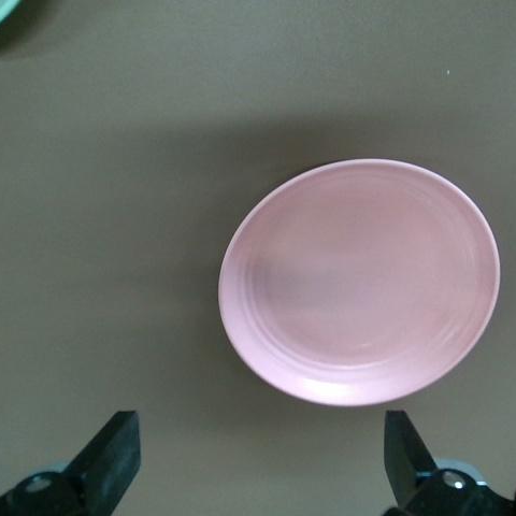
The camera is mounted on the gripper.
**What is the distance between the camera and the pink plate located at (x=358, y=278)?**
That's 31.3cm.

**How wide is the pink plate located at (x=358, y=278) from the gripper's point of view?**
Somewhere near 19.4cm.

